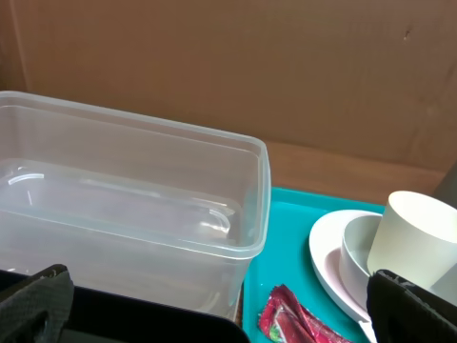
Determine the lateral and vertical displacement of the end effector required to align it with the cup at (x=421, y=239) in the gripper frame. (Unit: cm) 17.1 centimeters to the right, 9.5 centimeters down
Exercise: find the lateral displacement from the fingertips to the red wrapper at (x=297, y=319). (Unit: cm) 6.7 centimeters to the right
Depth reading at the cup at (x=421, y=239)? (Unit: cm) 26.3 centimeters
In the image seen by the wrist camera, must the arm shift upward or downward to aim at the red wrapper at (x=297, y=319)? Down
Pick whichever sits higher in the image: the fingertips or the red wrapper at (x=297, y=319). The fingertips
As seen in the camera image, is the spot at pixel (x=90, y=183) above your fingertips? Yes
